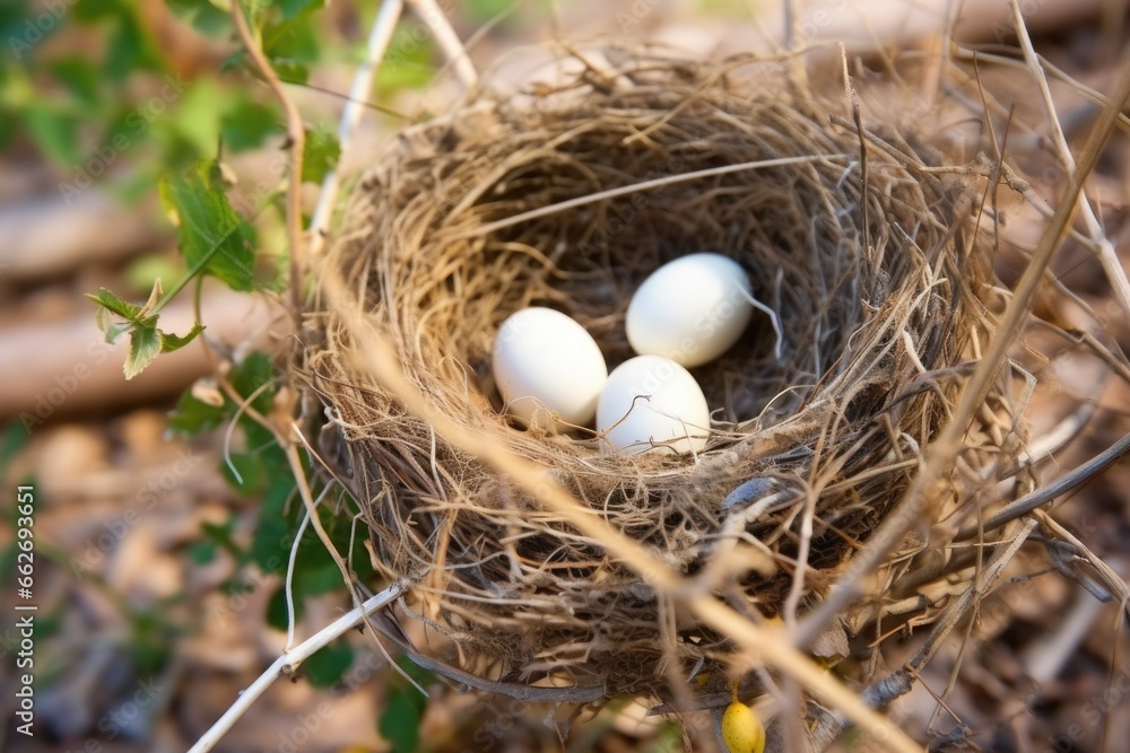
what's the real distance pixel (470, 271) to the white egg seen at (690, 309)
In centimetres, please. approx. 4.3 cm
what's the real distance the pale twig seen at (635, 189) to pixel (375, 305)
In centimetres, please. approx. 4.9 cm
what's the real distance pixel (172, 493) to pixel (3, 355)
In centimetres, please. approx. 5.8 cm
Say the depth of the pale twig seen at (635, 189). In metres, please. approx. 0.213 m
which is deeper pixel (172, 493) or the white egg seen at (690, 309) pixel (172, 493)
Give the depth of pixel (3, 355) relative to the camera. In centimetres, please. approx. 29.6 cm
